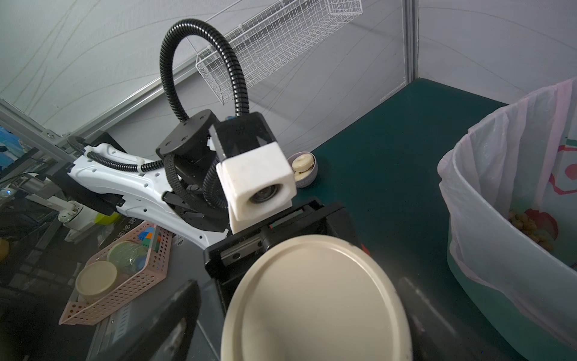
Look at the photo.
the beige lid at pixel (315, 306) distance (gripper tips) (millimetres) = 11
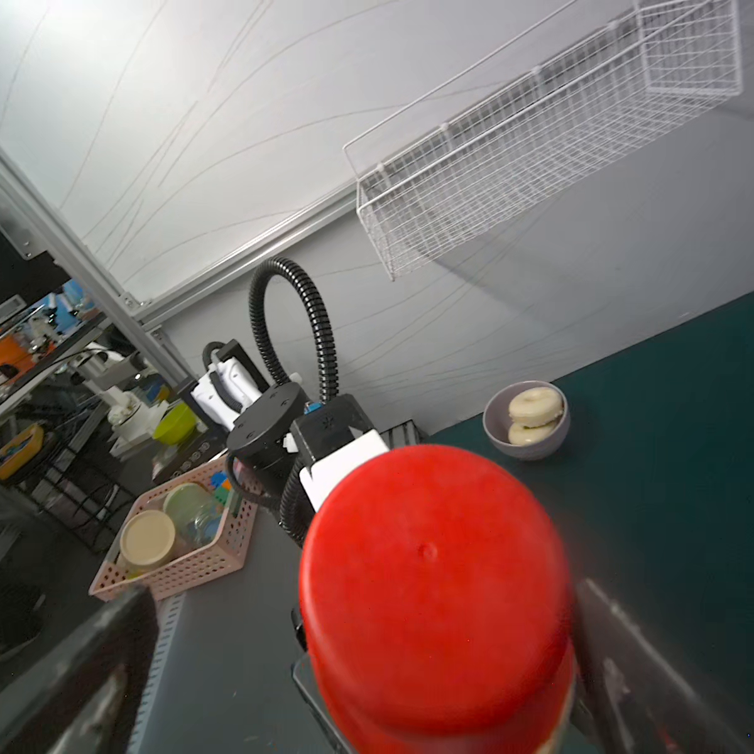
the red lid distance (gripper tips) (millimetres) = 17
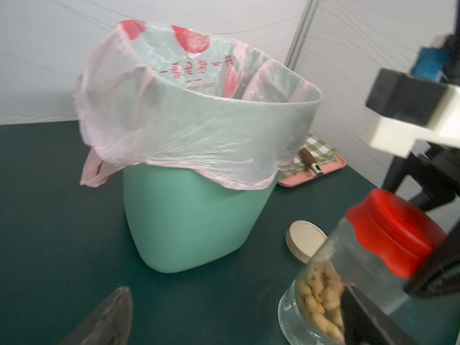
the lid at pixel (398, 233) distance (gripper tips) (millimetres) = 143
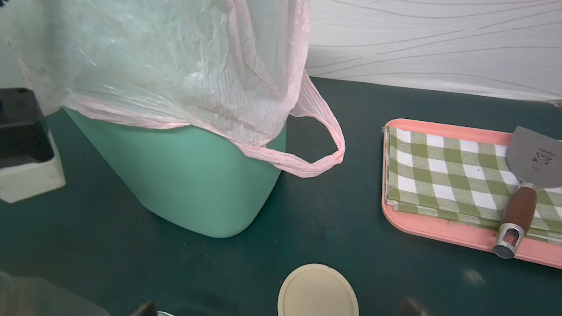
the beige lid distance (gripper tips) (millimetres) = 173
